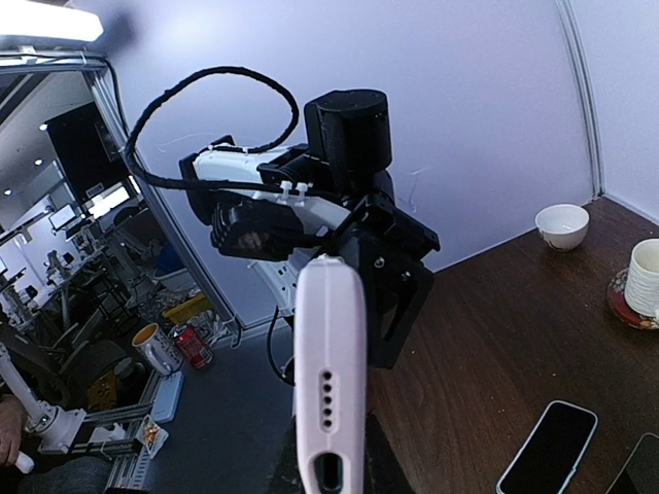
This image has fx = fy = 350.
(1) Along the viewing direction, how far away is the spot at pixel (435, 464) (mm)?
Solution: Looks like 384 millimeters.
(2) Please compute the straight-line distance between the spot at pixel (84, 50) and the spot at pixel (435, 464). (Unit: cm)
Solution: That's roughly 91.4 centimeters.
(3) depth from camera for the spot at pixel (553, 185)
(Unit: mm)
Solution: It's 745 millimeters away.
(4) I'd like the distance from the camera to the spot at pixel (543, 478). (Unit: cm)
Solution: Depth: 29.2 centimeters.
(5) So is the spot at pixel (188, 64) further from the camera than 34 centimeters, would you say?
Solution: yep
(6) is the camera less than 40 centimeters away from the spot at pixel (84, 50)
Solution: nope
